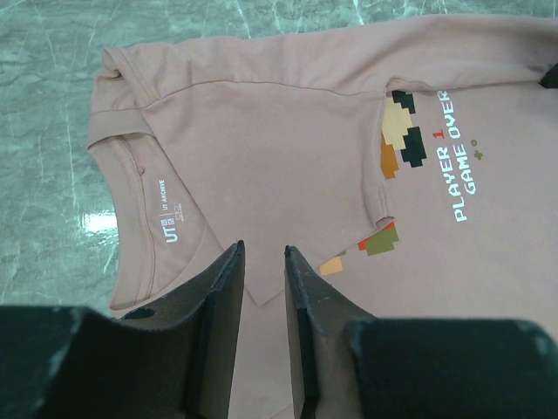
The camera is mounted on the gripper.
Input: How far must the jaws travel forward to reach the level of the t-shirt at (x=388, y=148), in inches? Tell me briefly.
Output: Roughly 7.3in.
Input: Relative to the TCP, is the t-shirt at (x=388, y=148) off to the right? Write 1 for yes and 0 for no.
Output: 1
